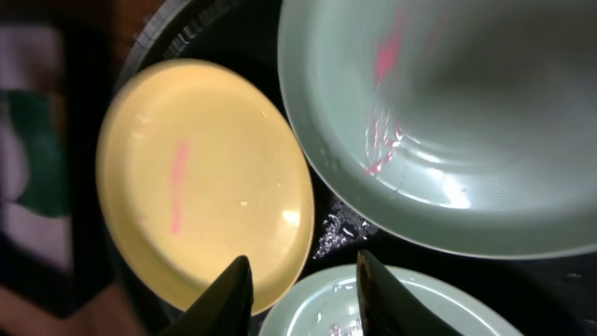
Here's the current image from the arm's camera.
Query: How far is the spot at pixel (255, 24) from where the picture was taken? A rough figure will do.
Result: Approximately 19cm.
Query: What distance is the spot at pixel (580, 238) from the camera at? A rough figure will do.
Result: Approximately 13cm.
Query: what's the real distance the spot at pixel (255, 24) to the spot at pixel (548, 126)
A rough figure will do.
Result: Approximately 17cm.
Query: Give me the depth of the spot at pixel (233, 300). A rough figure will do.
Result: Approximately 7cm.
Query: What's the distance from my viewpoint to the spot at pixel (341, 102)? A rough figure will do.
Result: Approximately 17cm.
